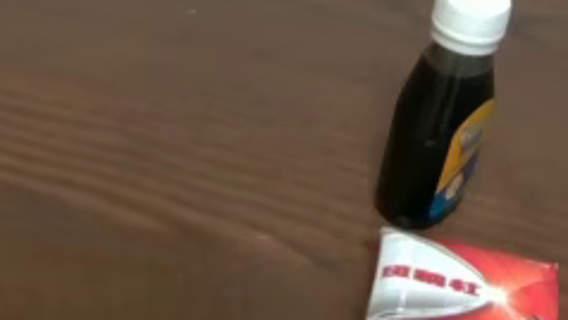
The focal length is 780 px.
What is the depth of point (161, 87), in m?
0.415
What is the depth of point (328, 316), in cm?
30.4
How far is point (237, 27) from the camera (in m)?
0.476
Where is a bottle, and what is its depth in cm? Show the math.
Pixel: (442, 108)
Edge pixels: (403, 91), (487, 118)
Span in the image = sqrt((487 - 403)^2 + (118 - 91)^2) = 88 px
Real span: about 3.7 cm
Distance = focal length * real span / span in the image = 780 * 3.7 / 88 = 32.8 cm
